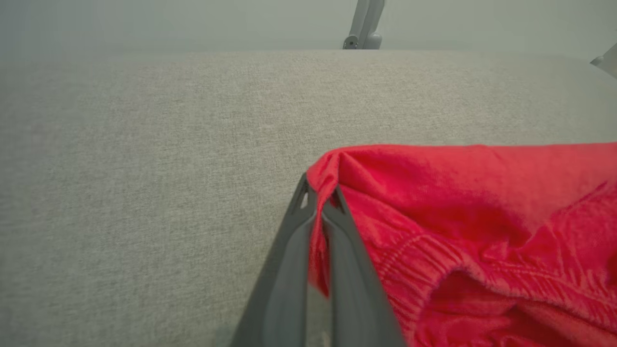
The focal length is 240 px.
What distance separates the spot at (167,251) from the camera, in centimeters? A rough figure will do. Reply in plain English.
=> Somewhere near 13 cm.
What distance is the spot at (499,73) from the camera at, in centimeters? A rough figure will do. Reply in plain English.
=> Close to 31 cm.
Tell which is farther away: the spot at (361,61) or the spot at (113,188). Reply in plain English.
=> The spot at (361,61) is the farther one.
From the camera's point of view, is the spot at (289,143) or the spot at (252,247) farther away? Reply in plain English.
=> The more distant is the spot at (289,143).
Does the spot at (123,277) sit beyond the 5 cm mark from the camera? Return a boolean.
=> true
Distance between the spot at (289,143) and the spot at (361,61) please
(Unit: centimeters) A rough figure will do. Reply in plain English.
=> roughly 17 cm
